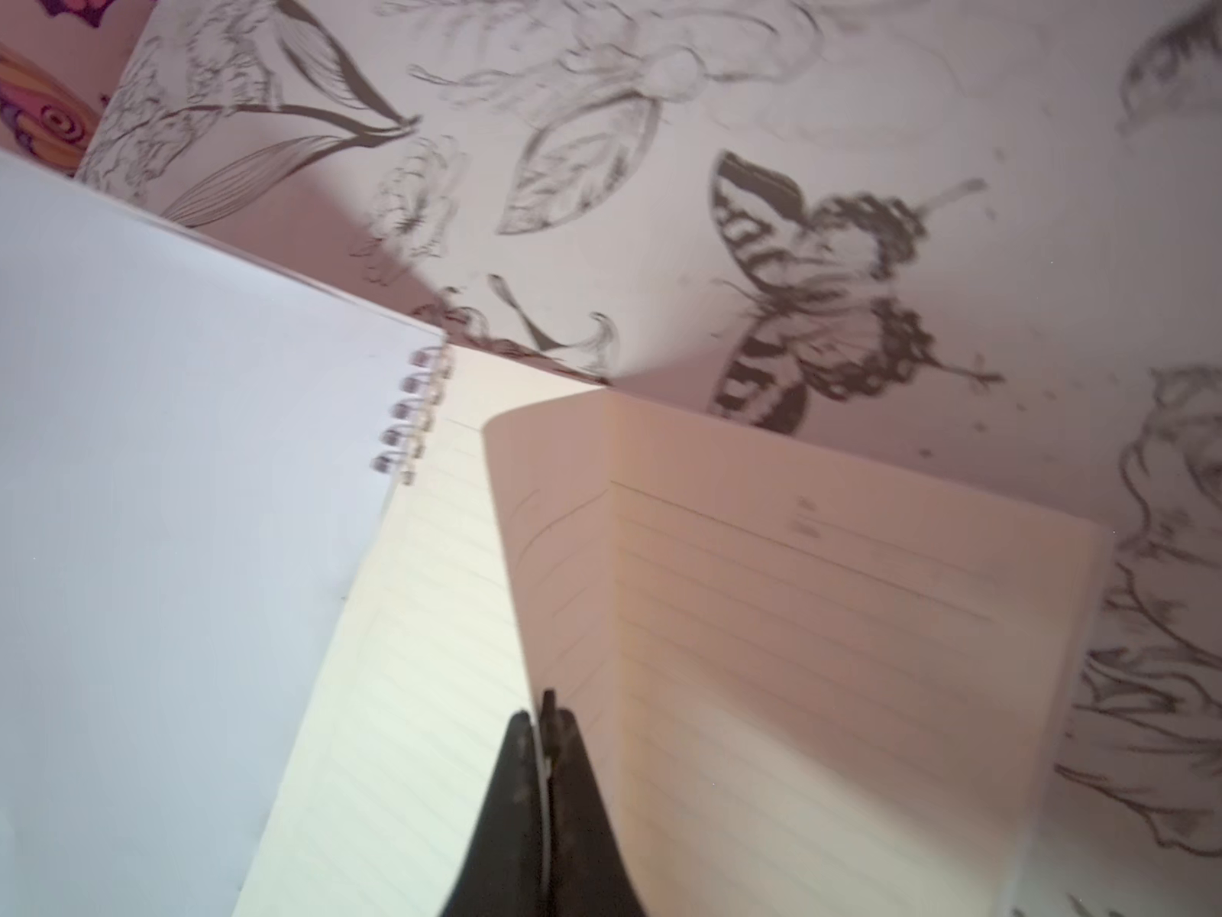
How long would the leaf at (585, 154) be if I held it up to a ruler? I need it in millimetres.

about 60 millimetres

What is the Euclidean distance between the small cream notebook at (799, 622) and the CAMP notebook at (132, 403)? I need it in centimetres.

about 22.2 centimetres

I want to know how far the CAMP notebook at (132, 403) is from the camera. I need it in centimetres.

about 18.1 centimetres

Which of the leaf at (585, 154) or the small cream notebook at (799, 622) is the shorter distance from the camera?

the small cream notebook

